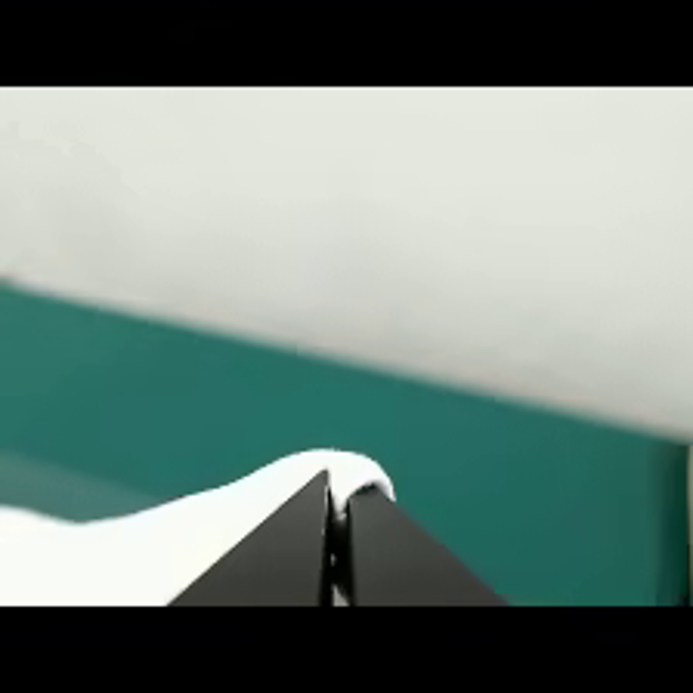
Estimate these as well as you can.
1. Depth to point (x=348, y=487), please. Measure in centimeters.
15.3 centimeters
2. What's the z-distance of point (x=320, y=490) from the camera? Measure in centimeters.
15.3 centimeters
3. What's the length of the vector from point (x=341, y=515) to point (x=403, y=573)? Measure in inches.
1.5 inches
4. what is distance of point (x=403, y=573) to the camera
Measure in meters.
0.112 meters
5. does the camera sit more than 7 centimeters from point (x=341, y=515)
yes
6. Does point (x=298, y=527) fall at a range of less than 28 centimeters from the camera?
yes
